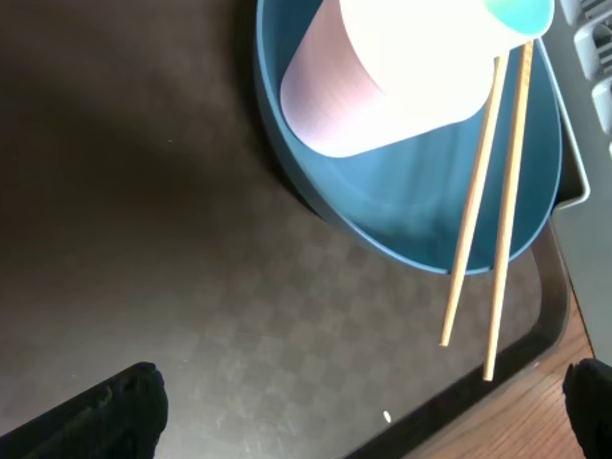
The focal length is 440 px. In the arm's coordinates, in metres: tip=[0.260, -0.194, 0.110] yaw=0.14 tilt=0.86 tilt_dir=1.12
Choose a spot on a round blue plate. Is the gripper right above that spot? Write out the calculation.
Round blue plate: pixel (388, 192)
Spot straight below the gripper: (215, 355)
Gap right in the picture ≈ 0.089 m
Gap up in the picture ≈ 0.089 m
Picture right, in the arm's axes = (cos(yaw), sin(yaw)) = (cos(0.14), sin(0.14)) = (0.990, 0.140)
Picture up, in the arm's axes = (-sin(yaw), cos(yaw)) = (-0.140, 0.990)
Move = gap right × picture right + gap up × picture up = 0.089 × (0.990, 0.140) + 0.089 × (-0.140, 0.990) = (0.076, 0.101) m
Target = tip + move = (0.260, -0.194) + (0.076, 0.101) = (0.336, -0.093) m
Length of the move = √(0.076² + 0.101²) = 0.126 m
Lined up (within 0.02 m)? 0.126 ≥ 0.02, so no
